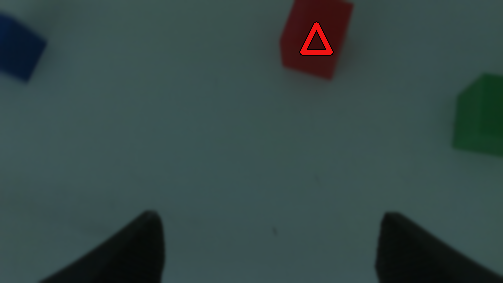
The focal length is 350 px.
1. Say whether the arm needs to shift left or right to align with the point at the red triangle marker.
right
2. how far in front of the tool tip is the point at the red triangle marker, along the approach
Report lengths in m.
0.213
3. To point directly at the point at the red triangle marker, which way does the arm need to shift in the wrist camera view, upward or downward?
up
